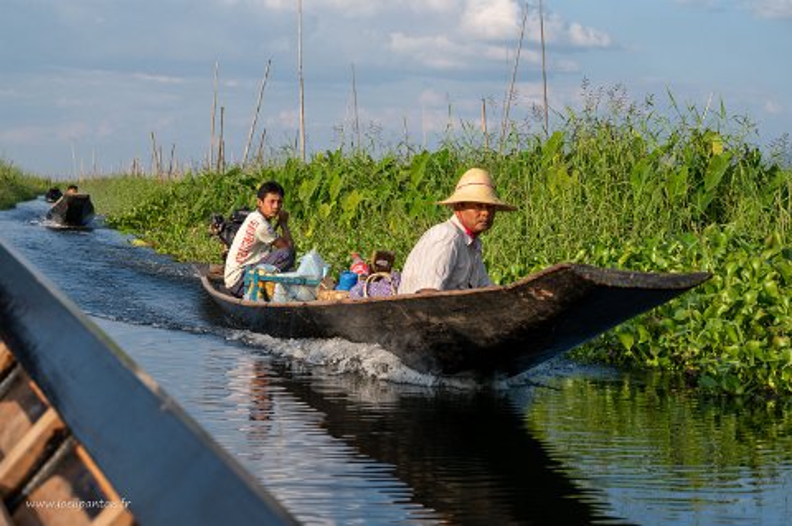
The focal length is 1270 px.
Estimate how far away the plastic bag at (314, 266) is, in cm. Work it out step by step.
Edge pixels: (302, 256), (321, 280)
True size ≈ 24.5 cm
Apparent size = √((321 - 302)² + (280 - 256)²) = 31 px
Distance from the camera = focal length · true size / apparent size = 1270 · 24.5 / 31 = 1003.7 cm
